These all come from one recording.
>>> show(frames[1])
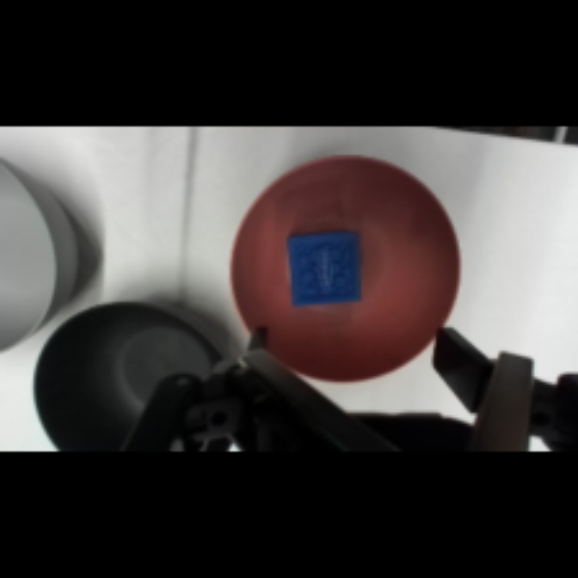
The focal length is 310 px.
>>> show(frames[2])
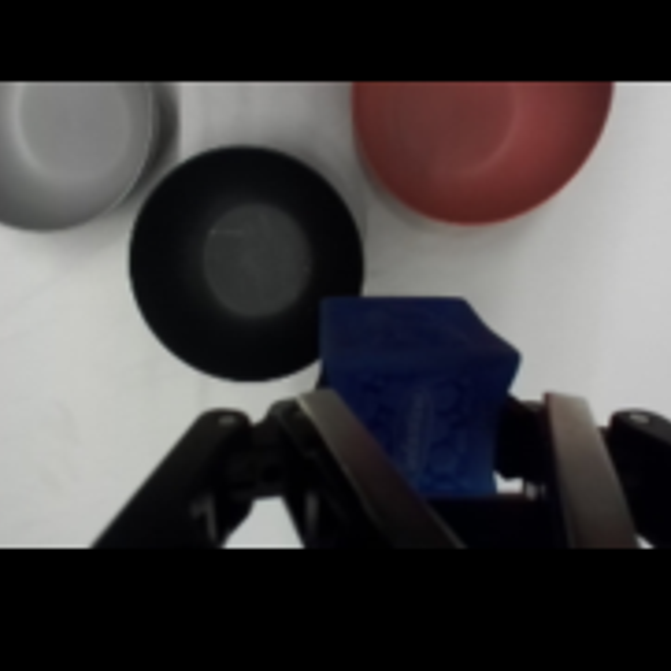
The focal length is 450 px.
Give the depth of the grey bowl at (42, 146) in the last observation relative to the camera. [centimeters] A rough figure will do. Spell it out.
Thirty-five centimetres
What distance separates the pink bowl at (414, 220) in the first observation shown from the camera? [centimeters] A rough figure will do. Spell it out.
Twenty-five centimetres
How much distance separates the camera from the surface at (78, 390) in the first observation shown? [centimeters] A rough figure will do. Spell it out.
Twenty-nine centimetres
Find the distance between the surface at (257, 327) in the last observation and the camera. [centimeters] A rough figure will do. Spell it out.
Thirty-nine centimetres
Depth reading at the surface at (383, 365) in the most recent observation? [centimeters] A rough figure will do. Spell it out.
Thirteen centimetres
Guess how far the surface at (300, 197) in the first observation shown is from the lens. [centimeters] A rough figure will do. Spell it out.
Twenty-six centimetres
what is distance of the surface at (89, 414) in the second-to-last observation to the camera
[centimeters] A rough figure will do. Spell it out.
Twenty-nine centimetres
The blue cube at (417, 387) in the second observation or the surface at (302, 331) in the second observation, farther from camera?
The surface at (302, 331) in the second observation
